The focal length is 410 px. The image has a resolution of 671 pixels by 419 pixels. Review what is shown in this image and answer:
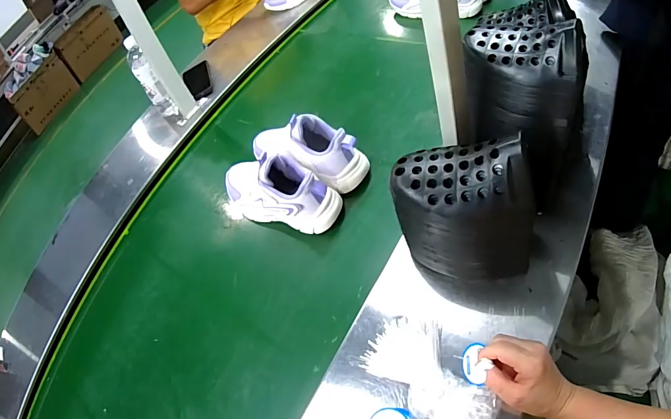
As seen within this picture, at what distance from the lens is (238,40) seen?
111.6 cm

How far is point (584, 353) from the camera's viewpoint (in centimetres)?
82.1

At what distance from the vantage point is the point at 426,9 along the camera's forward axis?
12.73 inches

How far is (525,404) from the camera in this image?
34.0cm

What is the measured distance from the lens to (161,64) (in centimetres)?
80.3

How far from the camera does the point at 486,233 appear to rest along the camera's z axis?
408 mm

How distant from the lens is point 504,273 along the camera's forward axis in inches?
18.07

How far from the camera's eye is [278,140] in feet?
2.190

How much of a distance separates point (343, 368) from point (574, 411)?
273 millimetres

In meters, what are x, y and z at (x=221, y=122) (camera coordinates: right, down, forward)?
(-0.261, -0.191, 0.875)

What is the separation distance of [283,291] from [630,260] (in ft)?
2.908

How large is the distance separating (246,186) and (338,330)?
279 millimetres

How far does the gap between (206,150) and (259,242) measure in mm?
304

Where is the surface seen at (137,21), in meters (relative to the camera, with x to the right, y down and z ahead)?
(-0.425, -0.375, 0.698)

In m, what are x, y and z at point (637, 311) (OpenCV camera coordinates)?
(0.721, 0.260, 0.760)

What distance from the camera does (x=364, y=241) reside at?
581 millimetres
